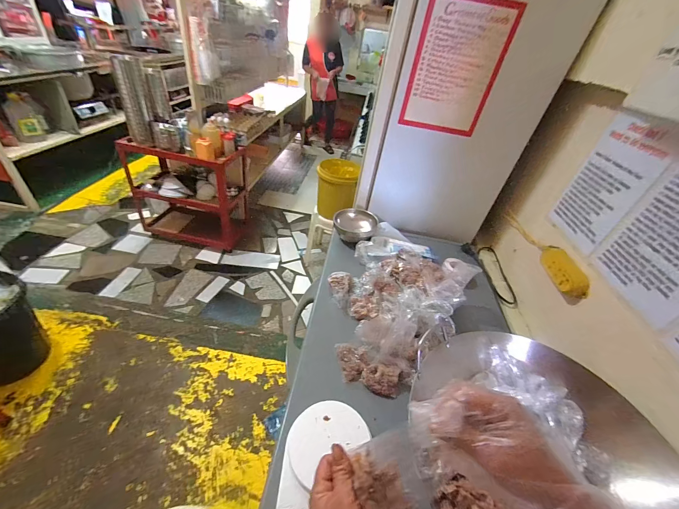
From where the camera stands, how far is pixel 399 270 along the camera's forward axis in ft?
2.485

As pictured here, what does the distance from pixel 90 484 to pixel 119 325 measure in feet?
2.509

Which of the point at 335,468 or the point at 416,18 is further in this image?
the point at 416,18

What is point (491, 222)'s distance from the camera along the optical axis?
112.2 cm

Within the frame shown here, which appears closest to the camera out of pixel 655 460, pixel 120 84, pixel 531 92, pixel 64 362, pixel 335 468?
pixel 335 468

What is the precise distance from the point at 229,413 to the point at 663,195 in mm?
1581

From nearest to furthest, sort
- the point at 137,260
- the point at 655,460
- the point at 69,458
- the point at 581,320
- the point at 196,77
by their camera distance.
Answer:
the point at 655,460
the point at 581,320
the point at 69,458
the point at 196,77
the point at 137,260

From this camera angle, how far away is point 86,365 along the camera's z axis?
138.4 centimetres

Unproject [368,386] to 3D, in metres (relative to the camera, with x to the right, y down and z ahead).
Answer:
(0.059, 0.273, 0.591)

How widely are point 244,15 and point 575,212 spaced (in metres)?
2.616

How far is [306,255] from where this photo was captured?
216.0cm

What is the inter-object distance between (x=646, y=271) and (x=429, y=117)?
2.178ft

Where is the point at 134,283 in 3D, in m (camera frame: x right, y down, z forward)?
(-1.349, 0.189, 1.875)

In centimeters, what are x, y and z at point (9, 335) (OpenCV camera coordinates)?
(-138.0, 33.7, 119.2)

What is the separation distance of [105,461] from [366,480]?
53.18 inches

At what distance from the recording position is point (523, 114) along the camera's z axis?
3.211ft

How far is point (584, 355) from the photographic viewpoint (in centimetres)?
63.6

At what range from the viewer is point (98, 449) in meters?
1.138

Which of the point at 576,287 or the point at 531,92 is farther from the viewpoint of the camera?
the point at 531,92

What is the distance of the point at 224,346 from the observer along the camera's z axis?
5.046 ft

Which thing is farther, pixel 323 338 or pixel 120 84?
pixel 120 84

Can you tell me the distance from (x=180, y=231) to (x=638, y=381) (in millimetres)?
2475

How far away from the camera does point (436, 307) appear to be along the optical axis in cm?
64.5
